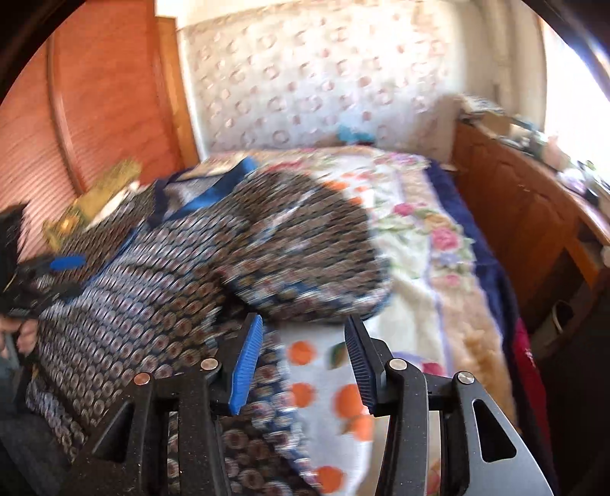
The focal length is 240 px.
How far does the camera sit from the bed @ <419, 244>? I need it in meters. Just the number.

0.654

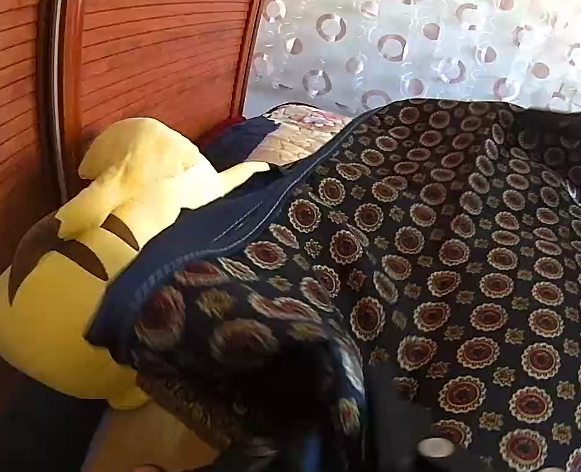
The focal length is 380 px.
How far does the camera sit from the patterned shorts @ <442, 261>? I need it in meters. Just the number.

0.159

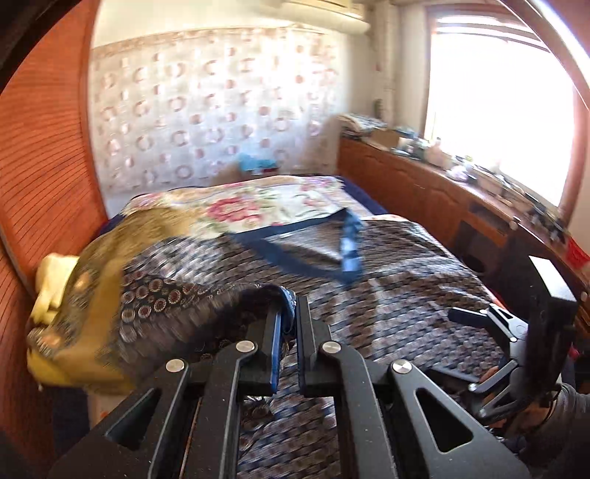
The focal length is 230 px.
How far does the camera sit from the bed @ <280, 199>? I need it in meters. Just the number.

1.252

